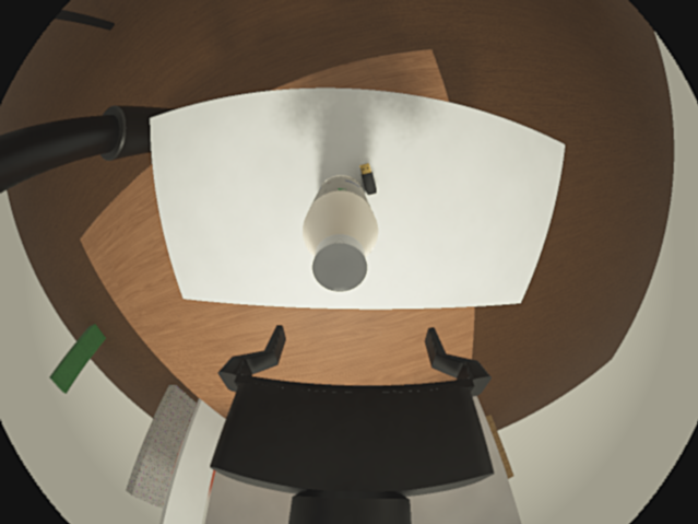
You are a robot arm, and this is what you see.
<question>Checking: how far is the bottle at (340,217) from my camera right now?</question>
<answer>14.8 centimetres.</answer>
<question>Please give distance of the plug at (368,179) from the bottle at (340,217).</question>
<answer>13.9 centimetres.</answer>
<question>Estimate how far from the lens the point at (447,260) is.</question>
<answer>33.2 centimetres.</answer>
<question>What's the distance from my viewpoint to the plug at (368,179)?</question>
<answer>26.5 centimetres.</answer>
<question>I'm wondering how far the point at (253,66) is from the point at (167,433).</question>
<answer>301.5 centimetres.</answer>
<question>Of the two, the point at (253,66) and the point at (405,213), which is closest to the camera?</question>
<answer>The point at (405,213).</answer>
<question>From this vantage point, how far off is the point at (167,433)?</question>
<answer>143.7 centimetres.</answer>
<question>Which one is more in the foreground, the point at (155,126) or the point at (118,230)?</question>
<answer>The point at (155,126).</answer>
